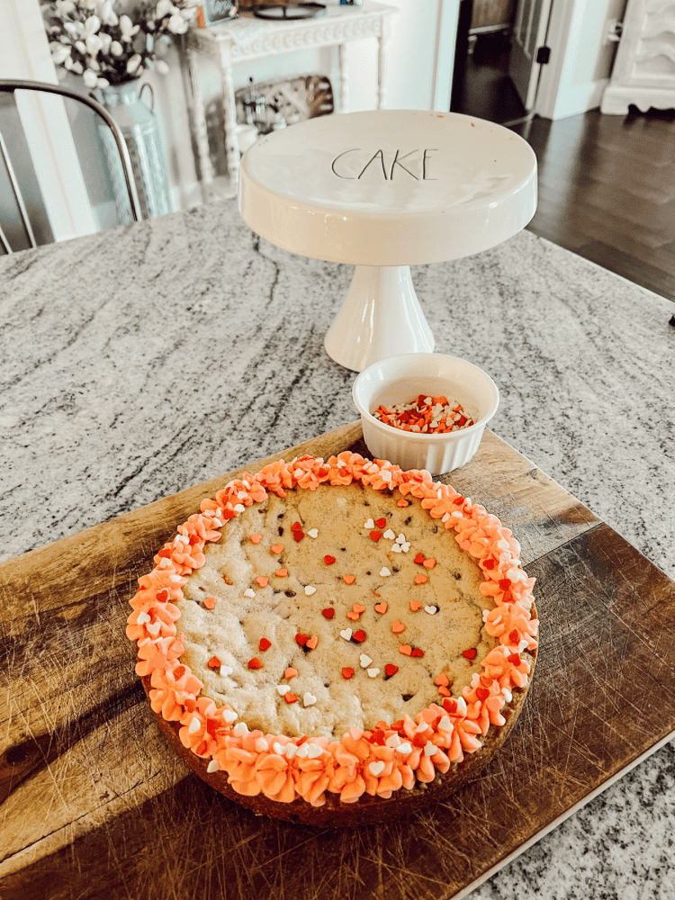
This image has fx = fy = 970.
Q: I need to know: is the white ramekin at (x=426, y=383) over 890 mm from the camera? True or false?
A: false
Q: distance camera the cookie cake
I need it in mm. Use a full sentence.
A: The depth of the cookie cake is 548 mm.
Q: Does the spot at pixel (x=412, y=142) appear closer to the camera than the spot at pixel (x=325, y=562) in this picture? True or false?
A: false
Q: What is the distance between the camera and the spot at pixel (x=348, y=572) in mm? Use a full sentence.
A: The distance between the lens and the spot at pixel (x=348, y=572) is 581 mm.
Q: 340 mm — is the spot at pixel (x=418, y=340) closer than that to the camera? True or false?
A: false
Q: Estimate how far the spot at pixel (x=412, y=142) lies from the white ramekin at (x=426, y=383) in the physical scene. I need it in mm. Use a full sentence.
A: The distance of the white ramekin at (x=426, y=383) from the spot at pixel (x=412, y=142) is about 191 mm.
